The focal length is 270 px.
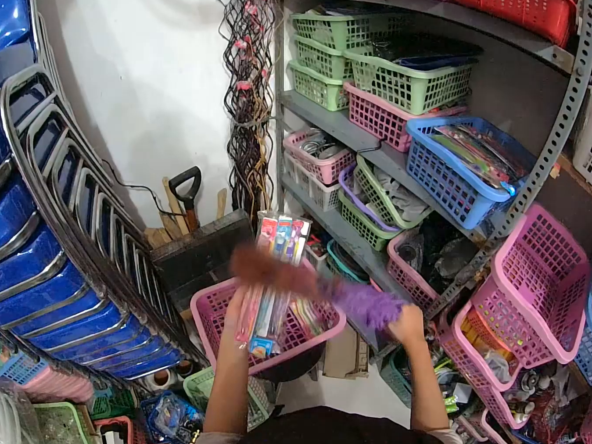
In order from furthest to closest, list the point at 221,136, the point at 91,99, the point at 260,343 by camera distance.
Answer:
the point at 221,136 > the point at 91,99 > the point at 260,343

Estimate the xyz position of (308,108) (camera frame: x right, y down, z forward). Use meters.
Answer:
(0.054, -0.442, 0.981)

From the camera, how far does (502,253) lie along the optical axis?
0.418 metres

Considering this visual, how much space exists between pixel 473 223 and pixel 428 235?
407 millimetres

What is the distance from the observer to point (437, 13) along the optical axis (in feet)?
1.369

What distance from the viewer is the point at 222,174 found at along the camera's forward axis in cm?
119.0

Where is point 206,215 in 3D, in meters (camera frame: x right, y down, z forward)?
(-0.448, -0.029, 1.300)

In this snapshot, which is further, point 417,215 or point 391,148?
point 417,215

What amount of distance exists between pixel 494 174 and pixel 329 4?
0.775m

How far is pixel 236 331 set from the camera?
424 millimetres

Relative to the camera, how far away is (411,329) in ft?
1.552

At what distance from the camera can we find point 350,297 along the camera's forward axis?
0.467 meters

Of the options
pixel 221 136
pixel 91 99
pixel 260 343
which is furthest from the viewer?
pixel 221 136

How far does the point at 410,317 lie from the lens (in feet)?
1.587

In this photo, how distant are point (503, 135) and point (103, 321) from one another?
123.5cm

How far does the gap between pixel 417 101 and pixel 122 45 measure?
91.9 cm

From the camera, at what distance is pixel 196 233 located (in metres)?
1.047

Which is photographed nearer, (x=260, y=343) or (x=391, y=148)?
(x=260, y=343)

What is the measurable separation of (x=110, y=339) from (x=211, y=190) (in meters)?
0.830

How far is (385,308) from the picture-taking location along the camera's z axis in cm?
49.3

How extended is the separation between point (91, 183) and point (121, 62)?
432mm

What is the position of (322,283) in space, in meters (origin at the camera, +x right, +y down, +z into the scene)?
(0.046, 0.106, 0.458)

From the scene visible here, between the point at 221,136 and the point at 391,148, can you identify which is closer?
the point at 391,148
